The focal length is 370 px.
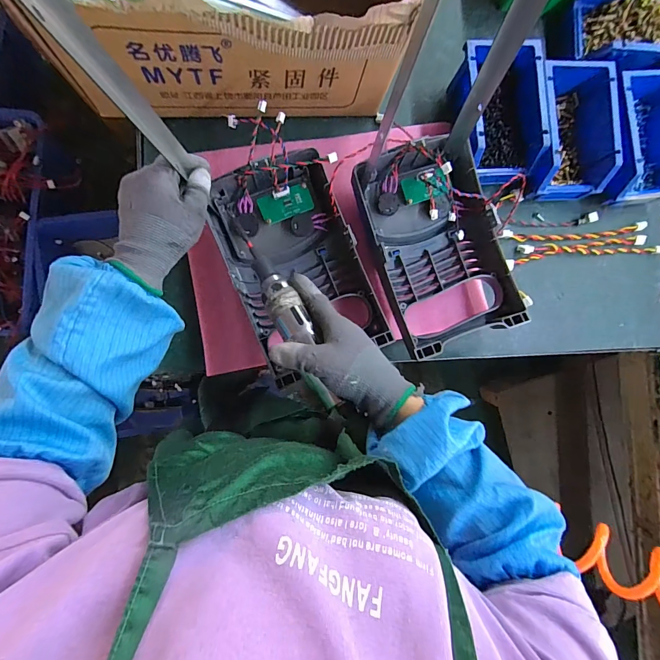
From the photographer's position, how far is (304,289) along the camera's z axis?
0.381 meters

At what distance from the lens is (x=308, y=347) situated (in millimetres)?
335

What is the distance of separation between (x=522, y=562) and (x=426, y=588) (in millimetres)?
119

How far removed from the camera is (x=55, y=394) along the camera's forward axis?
0.944 ft

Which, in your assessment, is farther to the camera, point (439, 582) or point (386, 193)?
point (386, 193)

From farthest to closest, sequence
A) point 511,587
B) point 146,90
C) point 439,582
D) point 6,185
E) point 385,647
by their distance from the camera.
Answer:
point 6,185, point 146,90, point 511,587, point 439,582, point 385,647

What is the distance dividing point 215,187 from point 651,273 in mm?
637

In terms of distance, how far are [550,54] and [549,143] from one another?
0.178 meters

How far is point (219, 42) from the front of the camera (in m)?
0.361

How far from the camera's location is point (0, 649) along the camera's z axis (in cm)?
14.7

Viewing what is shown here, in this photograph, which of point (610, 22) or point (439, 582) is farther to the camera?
point (610, 22)

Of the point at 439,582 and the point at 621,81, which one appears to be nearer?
the point at 439,582

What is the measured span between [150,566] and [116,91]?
307 mm

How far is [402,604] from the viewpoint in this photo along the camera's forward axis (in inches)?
7.86

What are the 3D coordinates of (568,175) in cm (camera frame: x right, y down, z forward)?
(34.4, -22.3, 52.8)

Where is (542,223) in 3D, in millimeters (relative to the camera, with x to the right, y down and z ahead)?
(310, -156, 537)

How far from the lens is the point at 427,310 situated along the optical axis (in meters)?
0.519

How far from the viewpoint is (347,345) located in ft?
1.113

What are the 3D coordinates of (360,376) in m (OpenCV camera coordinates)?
(0.027, 0.041, 0.325)

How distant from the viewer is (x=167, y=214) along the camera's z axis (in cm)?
33.5

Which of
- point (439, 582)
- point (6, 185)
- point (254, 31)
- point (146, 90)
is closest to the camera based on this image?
point (439, 582)

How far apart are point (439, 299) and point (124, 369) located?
1.306ft
